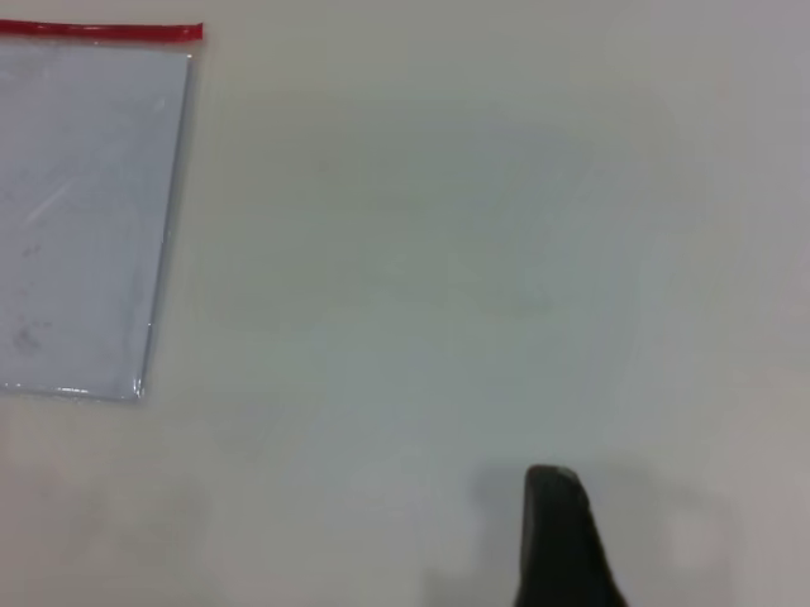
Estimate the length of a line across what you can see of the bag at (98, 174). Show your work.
Real size ≈ 23.8 cm
Edges: (94, 397), (101, 25)
Apparent size = √((101 − 94)² + (397 − 25)²) = 372 px
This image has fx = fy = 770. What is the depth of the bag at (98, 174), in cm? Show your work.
Distance = focal length × real size ÷ apparent size = 770 × 23.8 ÷ 372 = 49.3 cm
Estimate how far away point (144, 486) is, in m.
0.427
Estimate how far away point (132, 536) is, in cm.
42.1
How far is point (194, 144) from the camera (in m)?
0.475
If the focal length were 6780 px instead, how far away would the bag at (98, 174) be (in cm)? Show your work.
Distance = focal length × real size ÷ apparent size = 6780 × 23.8 ÷ 372 = 433.8 cm
